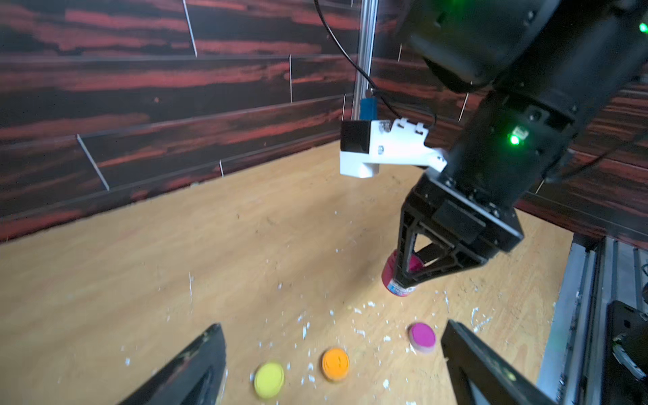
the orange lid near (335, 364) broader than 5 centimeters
no
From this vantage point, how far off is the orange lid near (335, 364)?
26.7 centimeters
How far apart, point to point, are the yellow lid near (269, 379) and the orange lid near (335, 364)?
7.5 centimeters
